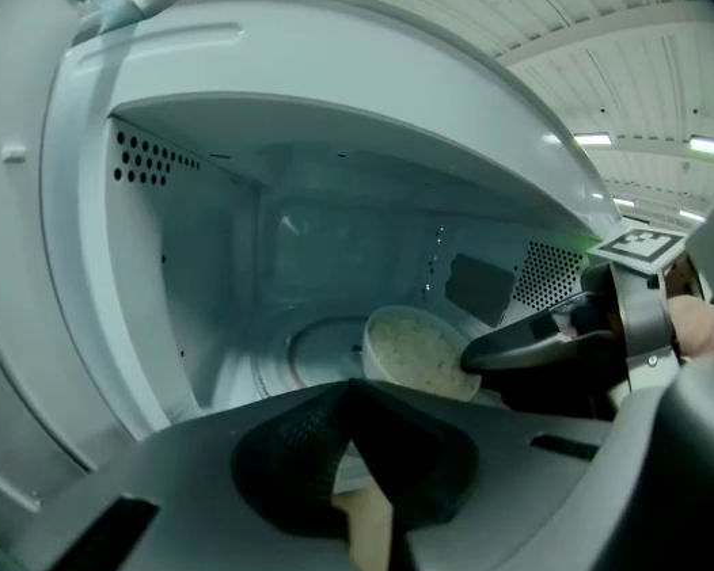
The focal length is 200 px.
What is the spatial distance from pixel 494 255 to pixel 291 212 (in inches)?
10.93

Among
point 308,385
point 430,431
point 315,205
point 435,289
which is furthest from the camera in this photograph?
point 435,289

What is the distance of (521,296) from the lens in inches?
7.54

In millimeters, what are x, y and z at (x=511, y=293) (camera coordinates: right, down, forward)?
(174, 10, 204)

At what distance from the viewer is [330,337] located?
25.6 cm

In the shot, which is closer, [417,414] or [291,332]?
[417,414]

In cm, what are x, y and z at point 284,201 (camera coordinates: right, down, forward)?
(-10.2, -11.9, 26.6)

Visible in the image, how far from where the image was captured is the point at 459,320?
0.913 feet

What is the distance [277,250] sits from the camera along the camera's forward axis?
0.285 m

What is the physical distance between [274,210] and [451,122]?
269 mm

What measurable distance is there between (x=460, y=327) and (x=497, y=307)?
0.068m

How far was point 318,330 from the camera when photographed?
0.265 m

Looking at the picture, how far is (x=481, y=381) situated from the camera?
0.134m

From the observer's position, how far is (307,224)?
29.1cm

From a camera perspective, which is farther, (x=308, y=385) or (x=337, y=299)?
(x=337, y=299)

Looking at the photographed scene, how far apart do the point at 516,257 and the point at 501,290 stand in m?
0.043

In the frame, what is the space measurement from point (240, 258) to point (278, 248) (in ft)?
0.221

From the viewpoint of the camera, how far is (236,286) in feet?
0.720

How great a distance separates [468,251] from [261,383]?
0.969 feet

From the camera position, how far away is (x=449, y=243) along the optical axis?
30.5cm

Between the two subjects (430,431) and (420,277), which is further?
(420,277)

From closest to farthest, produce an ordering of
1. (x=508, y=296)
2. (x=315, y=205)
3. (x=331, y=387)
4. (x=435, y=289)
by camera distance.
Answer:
1. (x=331, y=387)
2. (x=508, y=296)
3. (x=315, y=205)
4. (x=435, y=289)

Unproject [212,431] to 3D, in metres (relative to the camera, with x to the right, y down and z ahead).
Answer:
(-0.045, 0.047, 0.048)
